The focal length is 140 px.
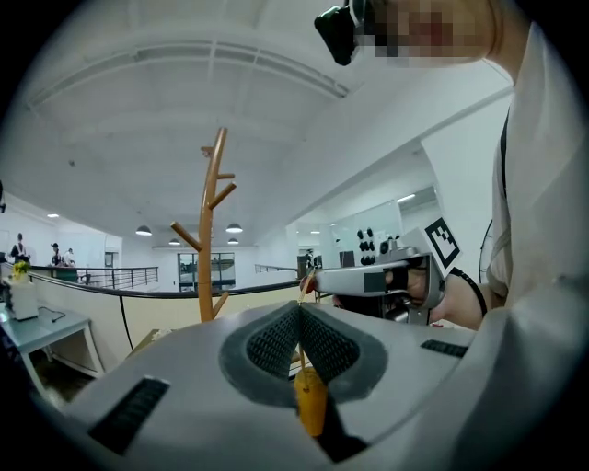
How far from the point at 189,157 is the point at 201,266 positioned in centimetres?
364.8

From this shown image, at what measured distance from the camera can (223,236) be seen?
6.330m

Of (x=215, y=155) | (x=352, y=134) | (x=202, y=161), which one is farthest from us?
(x=202, y=161)

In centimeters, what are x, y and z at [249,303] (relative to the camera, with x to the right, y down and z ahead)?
(-40.4, 60.4, 110.1)

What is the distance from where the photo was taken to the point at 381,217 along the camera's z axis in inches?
126.04

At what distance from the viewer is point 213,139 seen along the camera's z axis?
7.304 ft

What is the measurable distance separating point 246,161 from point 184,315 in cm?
335.3

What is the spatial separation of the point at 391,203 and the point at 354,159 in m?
2.116

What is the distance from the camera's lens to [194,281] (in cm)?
598.8

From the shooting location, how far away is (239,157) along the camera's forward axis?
9.609ft

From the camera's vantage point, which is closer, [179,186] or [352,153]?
[352,153]

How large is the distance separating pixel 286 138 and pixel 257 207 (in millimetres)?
3372

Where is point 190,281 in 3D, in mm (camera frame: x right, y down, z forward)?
(-5405, 2432, 5927)

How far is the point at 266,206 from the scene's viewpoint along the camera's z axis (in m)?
4.813

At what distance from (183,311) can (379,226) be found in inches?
155.87

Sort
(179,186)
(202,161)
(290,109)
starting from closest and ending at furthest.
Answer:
(290,109) → (202,161) → (179,186)

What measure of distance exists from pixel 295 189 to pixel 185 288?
739.9 cm

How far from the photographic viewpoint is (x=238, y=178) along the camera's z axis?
3683 millimetres

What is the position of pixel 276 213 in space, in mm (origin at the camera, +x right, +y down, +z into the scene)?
(-583, -584, 4016)

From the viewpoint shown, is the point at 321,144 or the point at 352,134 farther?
the point at 321,144

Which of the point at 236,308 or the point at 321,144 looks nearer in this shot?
the point at 236,308

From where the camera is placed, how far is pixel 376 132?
3.945 feet

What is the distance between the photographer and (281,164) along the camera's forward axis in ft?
11.074
